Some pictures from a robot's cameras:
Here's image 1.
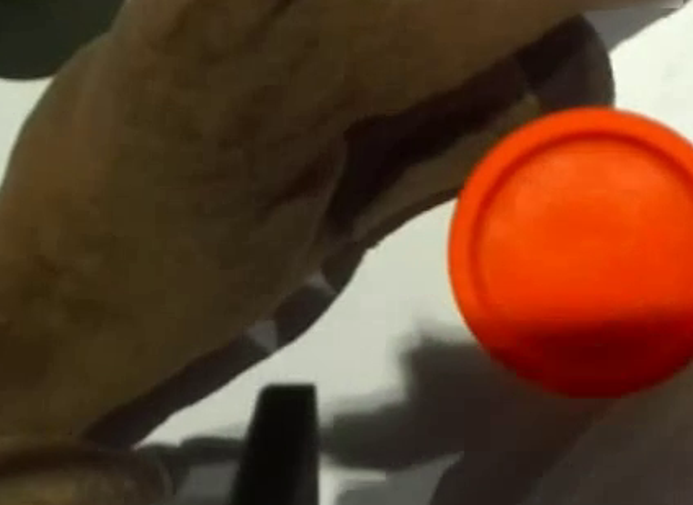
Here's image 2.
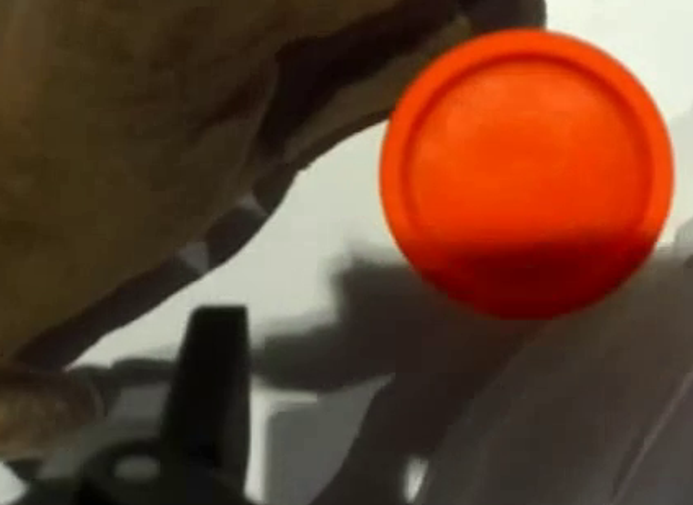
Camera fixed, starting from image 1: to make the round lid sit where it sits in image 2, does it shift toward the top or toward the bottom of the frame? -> toward the top
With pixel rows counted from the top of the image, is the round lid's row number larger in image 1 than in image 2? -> yes
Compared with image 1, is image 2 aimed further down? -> yes
